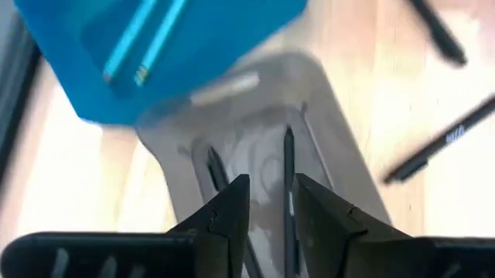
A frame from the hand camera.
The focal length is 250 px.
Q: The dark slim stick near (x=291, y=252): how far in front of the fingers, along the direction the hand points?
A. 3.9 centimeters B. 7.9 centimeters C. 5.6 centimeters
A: B. 7.9 centimeters
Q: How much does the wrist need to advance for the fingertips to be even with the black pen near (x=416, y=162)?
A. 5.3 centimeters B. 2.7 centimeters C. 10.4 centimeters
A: C. 10.4 centimeters
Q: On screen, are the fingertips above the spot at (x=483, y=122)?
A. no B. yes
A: A. no
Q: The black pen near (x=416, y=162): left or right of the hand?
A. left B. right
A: B. right
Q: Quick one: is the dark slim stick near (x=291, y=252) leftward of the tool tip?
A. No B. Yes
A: A. No
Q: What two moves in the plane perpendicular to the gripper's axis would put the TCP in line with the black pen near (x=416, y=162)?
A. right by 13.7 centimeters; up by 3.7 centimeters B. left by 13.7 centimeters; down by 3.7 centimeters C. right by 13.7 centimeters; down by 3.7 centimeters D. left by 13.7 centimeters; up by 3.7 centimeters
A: C. right by 13.7 centimeters; down by 3.7 centimeters
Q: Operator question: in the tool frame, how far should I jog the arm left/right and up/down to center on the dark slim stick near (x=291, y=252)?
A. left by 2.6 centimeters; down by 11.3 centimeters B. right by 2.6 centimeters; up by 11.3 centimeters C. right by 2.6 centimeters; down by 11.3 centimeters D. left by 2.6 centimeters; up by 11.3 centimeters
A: C. right by 2.6 centimeters; down by 11.3 centimeters
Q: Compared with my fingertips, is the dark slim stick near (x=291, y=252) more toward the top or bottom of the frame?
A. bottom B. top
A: A. bottom
